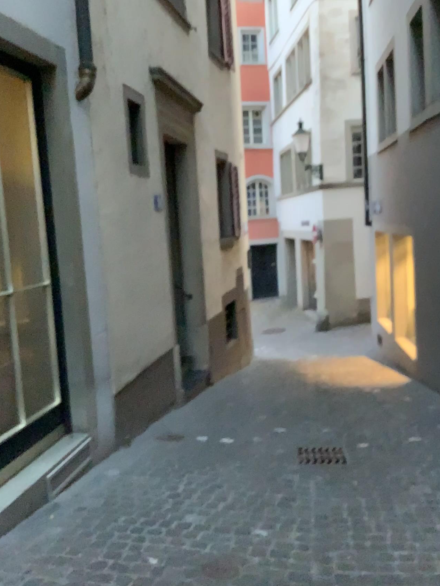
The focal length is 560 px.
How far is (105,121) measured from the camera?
439cm

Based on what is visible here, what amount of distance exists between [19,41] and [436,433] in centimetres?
419

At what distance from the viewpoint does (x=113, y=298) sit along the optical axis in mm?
4450

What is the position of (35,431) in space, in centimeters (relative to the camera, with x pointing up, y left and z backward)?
(-89, 118, -362)

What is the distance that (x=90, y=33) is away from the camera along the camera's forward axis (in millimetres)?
4209

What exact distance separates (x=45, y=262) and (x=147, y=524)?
1928 mm

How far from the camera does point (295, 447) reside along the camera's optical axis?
4.49 metres

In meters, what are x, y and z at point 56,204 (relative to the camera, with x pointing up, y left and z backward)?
(0.62, 1.14, -3.88)

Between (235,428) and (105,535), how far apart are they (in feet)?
6.94

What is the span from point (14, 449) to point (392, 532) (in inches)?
86.1

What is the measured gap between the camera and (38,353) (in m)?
3.76

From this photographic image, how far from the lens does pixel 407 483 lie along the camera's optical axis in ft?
12.0

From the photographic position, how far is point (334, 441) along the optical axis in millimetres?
4590

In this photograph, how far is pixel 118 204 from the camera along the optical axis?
4.58 metres

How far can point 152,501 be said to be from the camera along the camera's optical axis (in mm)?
3416

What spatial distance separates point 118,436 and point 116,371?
514 millimetres

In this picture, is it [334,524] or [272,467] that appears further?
[272,467]

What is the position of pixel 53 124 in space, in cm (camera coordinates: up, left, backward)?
(116, 114, -380)

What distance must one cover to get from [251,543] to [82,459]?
1482mm
